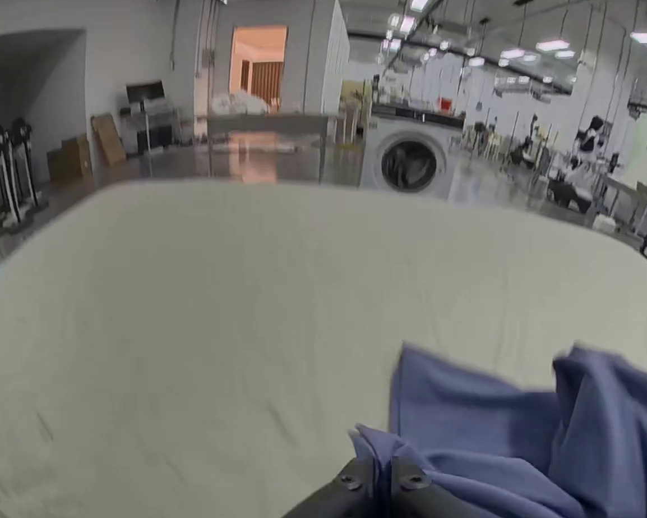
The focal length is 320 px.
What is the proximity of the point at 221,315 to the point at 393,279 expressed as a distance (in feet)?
0.86

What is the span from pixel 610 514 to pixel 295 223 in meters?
0.66

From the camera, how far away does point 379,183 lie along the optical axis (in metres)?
2.00

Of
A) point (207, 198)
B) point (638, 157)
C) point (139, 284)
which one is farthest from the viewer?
point (638, 157)

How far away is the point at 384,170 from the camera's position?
1.99 m

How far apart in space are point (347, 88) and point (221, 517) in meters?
8.11

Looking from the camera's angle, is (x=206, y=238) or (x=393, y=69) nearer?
(x=206, y=238)

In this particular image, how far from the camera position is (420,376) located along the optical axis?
0.997ft

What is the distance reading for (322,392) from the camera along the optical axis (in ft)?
0.97

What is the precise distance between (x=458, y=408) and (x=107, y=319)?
0.46 m

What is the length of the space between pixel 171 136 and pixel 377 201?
587.2cm

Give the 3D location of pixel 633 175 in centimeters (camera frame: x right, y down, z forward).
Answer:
(488.6, -172.1, 342.5)

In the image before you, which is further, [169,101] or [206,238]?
[169,101]

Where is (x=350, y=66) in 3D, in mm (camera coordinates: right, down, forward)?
(427, -4623, 6825)

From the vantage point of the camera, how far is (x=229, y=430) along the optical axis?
0.25 meters

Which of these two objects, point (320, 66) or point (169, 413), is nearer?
point (169, 413)

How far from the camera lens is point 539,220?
90.1cm

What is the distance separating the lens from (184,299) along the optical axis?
1.388ft

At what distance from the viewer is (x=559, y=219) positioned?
3262 mm

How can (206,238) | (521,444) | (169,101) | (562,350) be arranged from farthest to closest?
(169,101) > (206,238) > (562,350) > (521,444)

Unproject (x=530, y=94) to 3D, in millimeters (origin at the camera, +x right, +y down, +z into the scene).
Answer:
(4790, -4418, 6186)

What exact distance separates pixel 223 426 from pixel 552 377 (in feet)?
1.27

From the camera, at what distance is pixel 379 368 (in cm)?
32.6
